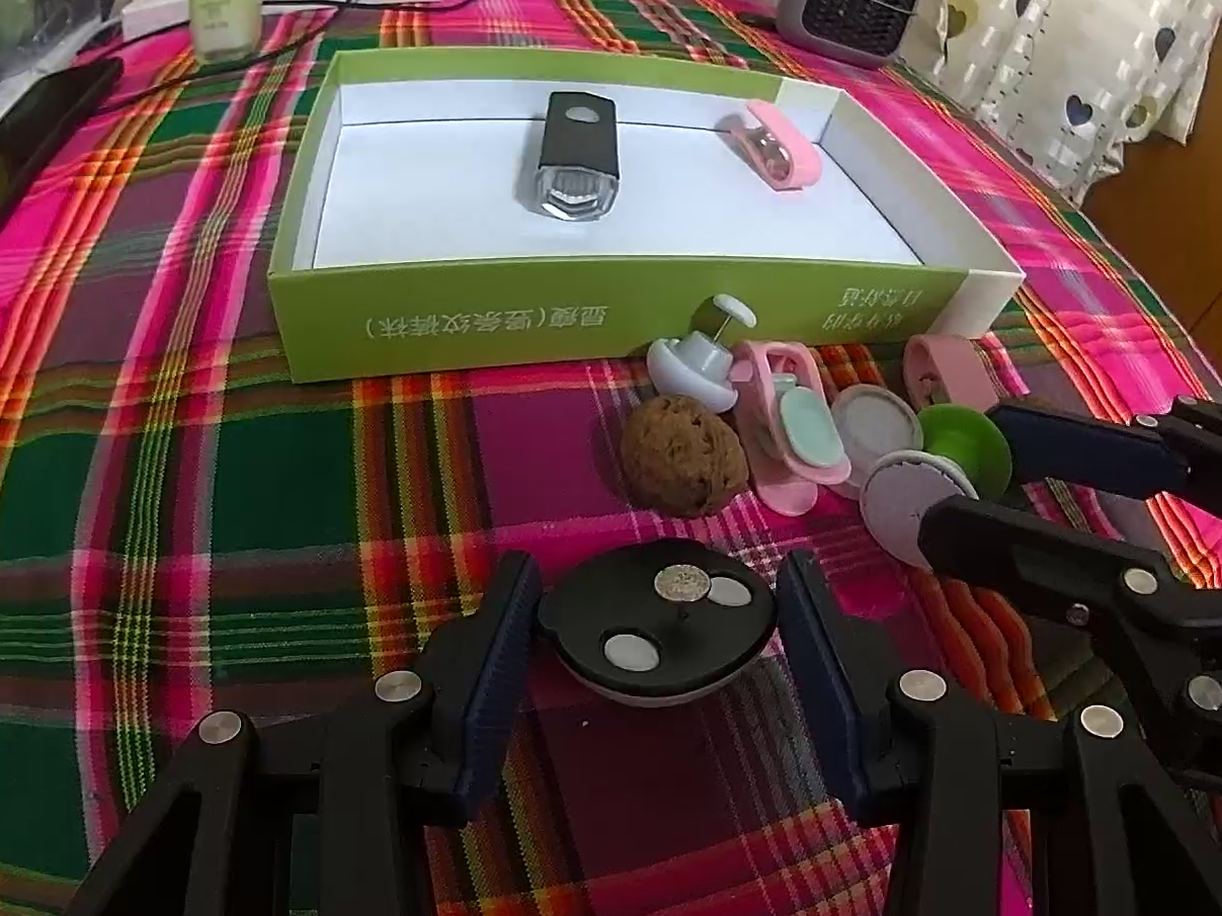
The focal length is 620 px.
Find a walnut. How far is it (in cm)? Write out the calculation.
Location: (682, 451)
Edge pixels: (619, 456), (745, 456)
Span in pixels = 745 − 619 = 126 px
Real span ≈ 2.8 cm
Depth = focal length × real span / span in pixels = 620 × 2.8 / 126 = 13.8 cm
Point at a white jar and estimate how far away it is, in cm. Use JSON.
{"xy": [877, 416], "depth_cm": 15.8}
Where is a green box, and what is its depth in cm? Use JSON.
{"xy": [477, 325], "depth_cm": 14.3}
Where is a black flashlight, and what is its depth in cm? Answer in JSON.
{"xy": [573, 164], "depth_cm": 19.2}
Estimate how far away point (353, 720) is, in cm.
6.7
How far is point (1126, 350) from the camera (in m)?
0.266
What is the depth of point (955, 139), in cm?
40.0
